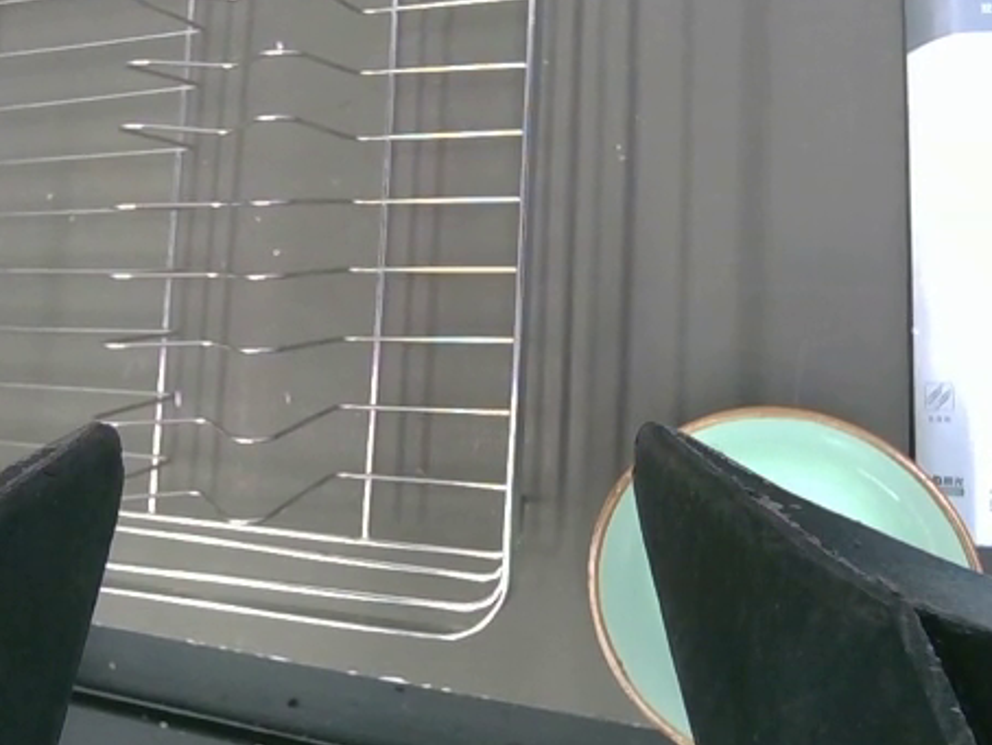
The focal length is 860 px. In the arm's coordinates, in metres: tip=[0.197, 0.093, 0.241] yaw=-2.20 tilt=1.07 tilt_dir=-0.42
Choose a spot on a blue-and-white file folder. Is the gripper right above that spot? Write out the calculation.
Blue-and-white file folder: at (988, 164)
Where the gripper would land: (569, 454)
Error right in the picture ≈ 0.160 m
Error up in the picture ≈ 0.107 m
Picture right, in the arm's axes = (cos(yaw), sin(yaw)) = (cos(-2.20), sin(-2.20)) = (-0.589, -0.808)
Picture up, in the arm's axes = (-sin(yaw), cos(yaw)) = (0.808, -0.589)
Move = error right × picture right + error up × picture up = 0.160 × (-0.589, -0.808) + 0.107 × (0.808, -0.589) = (-0.008, -0.192) m
Target = tip + move = (0.197, 0.093) + (-0.008, -0.192) = (0.189, -0.099) m
Length of the move = √((-0.008)² + (-0.192)²) = 0.192 m
Lined up (within 0.02 m)? 0.192 ≥ 0.02, so no
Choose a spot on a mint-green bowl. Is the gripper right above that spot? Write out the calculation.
Mint-green bowl: at (827, 468)
Where the gripper would land: (569, 454)
Error right in the picture ≈ 0.094 m
Error up in the picture ≈ -0.005 m
Picture right, in the arm's axes = (cos(yaw), sin(yaw)) = (cos(-2.20), sin(-2.20)) = (-0.589, -0.808)
Picture up, in the arm's axes = (-sin(yaw), cos(yaw)) = (0.808, -0.589)
Move = error right × picture right + error up × picture up = 0.094 × (-0.589, -0.808) + (-0.005) × (0.808, -0.589) = (-0.059, -0.073) m
Target = tip + move = (0.197, 0.093) + (-0.059, -0.073) = (0.138, 0.020) m
Length of the move = √((-0.059)² + (-0.073)²) = 0.094 m
Lined up (within 0.02 m)? 0.094 ≥ 0.02, so no
